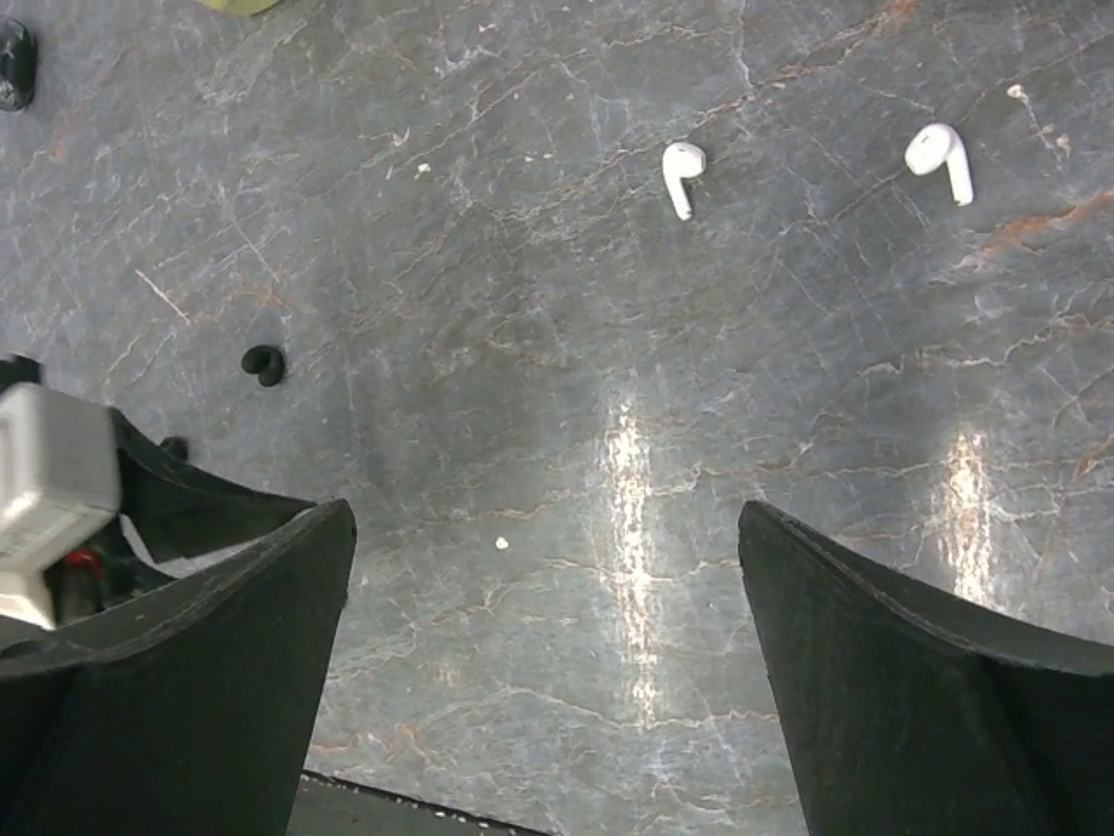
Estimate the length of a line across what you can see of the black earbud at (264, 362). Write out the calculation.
Physical span: about 2.6 cm
Edges: (250, 348), (280, 379)
Span in the image = sqrt((280 - 250)^2 + (379 - 348)^2) = 43 px
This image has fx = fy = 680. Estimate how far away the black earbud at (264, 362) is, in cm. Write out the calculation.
Distance = focal length * physical span / span in the image = 680 * 2.6 / 43 = 41.1 cm
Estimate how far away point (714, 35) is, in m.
0.292
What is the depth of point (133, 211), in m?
0.477
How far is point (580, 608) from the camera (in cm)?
33.2
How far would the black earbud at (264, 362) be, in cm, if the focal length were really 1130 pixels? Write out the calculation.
Distance = focal length * physical span / span in the image = 1130 * 2.6 / 43 = 68.3 cm
